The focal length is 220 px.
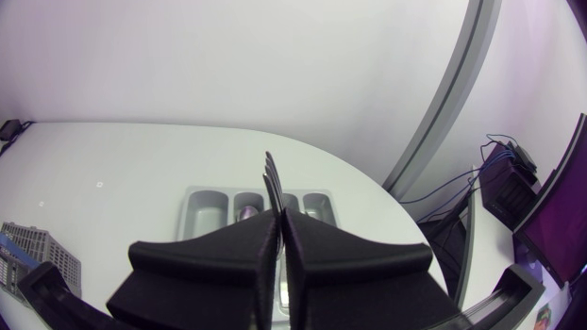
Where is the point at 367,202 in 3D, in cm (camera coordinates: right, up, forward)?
(18.5, -9.4, 50.9)

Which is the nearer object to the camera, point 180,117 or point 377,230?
point 377,230

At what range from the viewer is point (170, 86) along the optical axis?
1.671 feet

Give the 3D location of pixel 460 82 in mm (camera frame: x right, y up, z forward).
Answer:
(345, 163, 317)

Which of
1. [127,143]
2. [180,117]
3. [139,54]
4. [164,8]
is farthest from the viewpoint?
[180,117]

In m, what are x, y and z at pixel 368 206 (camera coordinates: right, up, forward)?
(0.185, -0.102, 0.502)

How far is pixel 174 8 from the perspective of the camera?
35.9 centimetres

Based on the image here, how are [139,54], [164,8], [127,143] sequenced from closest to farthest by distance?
[164,8], [139,54], [127,143]

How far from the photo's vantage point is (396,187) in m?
0.542

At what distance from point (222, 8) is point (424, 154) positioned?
0.595m

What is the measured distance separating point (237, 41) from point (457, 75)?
0.516 meters

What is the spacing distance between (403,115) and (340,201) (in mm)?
417

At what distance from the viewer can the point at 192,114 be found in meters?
0.585

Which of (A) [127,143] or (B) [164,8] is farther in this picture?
(A) [127,143]

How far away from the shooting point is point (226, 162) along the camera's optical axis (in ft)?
1.689

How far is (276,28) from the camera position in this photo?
0.446m

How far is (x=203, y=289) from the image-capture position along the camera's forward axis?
3.6 cm

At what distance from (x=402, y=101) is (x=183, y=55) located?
68.0 cm

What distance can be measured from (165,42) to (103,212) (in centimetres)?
44.7

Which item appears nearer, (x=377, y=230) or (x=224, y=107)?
(x=377, y=230)

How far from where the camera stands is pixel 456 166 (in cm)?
91.7

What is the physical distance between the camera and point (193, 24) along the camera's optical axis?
0.401 metres

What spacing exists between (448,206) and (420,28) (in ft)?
3.725
